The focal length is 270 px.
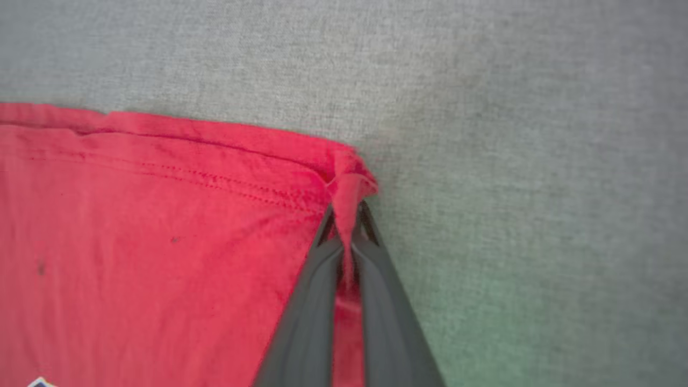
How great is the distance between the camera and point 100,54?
0.146m

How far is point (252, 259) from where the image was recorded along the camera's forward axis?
0.117 metres

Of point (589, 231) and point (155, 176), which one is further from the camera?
point (155, 176)

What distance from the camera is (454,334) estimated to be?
10.2 centimetres

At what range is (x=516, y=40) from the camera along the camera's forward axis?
0.104 metres

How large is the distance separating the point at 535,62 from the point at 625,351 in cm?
11.5

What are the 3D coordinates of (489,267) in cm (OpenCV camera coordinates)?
(5.6, 3.0, 10.0)

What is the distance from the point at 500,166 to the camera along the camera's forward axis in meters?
0.101

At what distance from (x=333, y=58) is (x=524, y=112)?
8.2 cm

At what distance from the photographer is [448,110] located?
4.20 inches

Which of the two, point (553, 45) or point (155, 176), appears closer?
point (553, 45)

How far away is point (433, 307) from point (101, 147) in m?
0.177

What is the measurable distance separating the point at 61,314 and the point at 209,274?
0.325ft

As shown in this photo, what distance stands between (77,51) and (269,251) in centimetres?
17.4

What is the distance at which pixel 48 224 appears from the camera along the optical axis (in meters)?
0.138

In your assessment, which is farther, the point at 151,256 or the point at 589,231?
the point at 151,256

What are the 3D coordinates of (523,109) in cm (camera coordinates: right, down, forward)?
(7.0, -3.1, 10.1)

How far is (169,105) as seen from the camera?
0.132 metres

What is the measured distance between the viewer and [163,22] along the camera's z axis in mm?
140

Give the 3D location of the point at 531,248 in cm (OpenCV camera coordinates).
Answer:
(7.1, 2.2, 9.8)

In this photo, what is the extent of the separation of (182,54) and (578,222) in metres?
0.193
